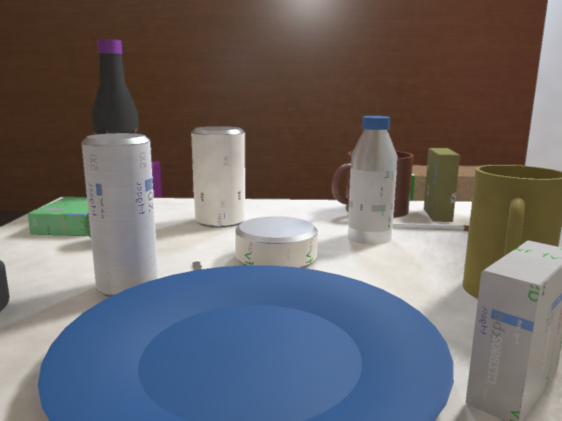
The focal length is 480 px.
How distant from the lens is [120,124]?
635mm

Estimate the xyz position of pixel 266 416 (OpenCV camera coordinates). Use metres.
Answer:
(-0.008, 0.110, 0.256)

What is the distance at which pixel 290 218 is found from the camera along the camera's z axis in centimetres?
51.9

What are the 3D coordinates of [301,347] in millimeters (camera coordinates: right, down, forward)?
(14, 93, 323)

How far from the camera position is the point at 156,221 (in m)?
0.631

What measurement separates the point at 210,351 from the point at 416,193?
5.507 feet

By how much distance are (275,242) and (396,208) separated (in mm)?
262

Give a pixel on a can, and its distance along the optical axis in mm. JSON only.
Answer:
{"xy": [277, 241], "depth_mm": 453}

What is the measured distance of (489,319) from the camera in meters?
0.255

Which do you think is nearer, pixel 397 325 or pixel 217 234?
pixel 397 325

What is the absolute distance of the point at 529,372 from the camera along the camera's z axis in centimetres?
25.1

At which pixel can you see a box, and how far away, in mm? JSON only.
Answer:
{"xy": [441, 184], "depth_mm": 628}

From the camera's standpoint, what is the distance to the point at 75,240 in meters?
0.551

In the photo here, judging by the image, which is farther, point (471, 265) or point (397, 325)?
point (471, 265)

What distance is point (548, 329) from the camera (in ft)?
0.868

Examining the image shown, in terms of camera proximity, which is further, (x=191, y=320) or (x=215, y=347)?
(x=191, y=320)

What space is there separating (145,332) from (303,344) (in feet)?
0.365

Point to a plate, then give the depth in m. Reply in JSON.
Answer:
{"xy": [248, 352], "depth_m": 0.317}

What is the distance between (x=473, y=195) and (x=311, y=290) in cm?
16.1

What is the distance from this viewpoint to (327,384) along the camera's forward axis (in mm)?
283
